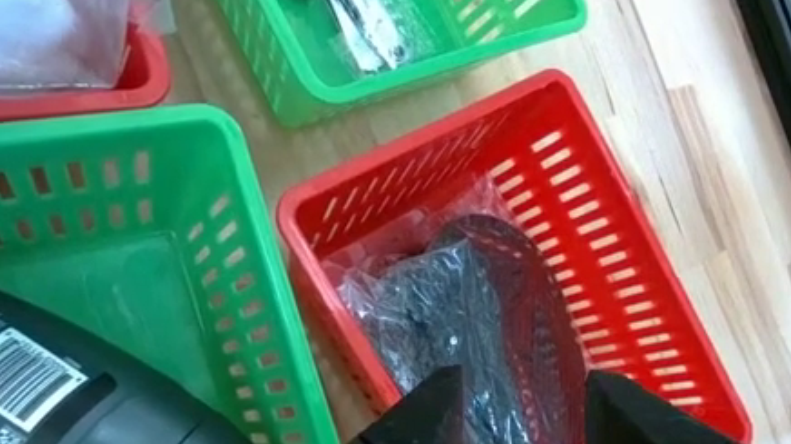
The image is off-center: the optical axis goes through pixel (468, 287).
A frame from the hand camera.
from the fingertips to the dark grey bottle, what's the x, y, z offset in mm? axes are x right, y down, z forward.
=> [-103, 12, 16]
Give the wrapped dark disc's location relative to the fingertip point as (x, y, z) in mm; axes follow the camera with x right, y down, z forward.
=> [-7, -6, 72]
